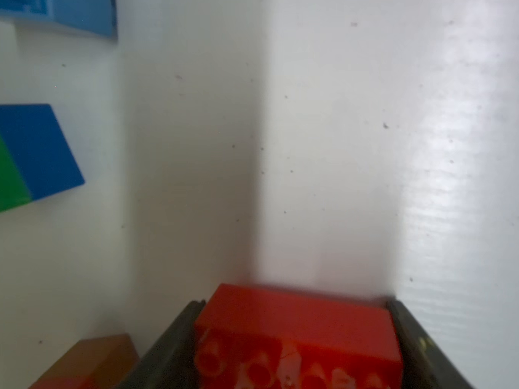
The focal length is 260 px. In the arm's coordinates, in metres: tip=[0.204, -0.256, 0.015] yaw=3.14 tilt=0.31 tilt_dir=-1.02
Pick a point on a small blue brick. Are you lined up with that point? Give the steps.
Small blue brick: pixel (27, 126)
Spot straight below the gripper: (295, 313)
Error right in the picture ≈ -0.090 m
Error up in the picture ≈ 0.064 m
Picture right, in the arm's axes = (cos(yaw), sin(yaw)) = (cos(3.14), sin(3.14)) = (-1.000, 0.002)
Picture up, in the arm's axes = (-sin(yaw), cos(yaw)) = (-0.002, -1.000)
Move = error right · picture right + error up · picture up = -0.090 · (-1.000, 0.002) + 0.064 · (-0.002, -1.000) = (0.090, -0.064) m
Goal = tip + move = (0.204, -0.256) + (0.090, -0.064) = (0.294, -0.320) m
Length of the move = √(0.090² + (-0.064)²) = 0.110 m
Lined up (within 0.02 m)? 0.110 ≥ 0.02, so no
